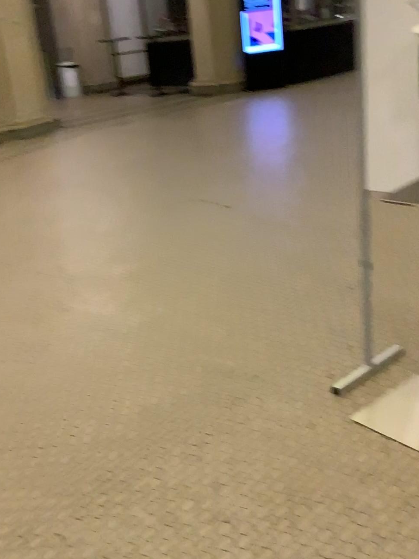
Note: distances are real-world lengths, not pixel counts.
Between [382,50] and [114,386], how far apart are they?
162 centimetres

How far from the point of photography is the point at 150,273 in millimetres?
3962

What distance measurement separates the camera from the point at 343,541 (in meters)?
1.87

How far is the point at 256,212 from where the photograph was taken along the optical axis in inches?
190

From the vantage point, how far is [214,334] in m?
3.14

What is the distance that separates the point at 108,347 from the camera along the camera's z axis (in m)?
3.13

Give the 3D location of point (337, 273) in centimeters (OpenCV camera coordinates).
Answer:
(69, -3, 370)

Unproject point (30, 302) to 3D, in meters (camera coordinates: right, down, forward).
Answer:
(-0.98, 0.13, 3.74)

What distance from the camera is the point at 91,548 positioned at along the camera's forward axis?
6.38ft

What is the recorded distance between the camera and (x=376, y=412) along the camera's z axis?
241cm

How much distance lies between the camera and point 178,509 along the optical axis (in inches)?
81.2

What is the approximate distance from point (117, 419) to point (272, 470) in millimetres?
671

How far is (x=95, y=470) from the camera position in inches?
89.9

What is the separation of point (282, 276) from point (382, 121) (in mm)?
1553

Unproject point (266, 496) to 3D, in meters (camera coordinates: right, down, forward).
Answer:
(0.17, 0.65, 2.08)
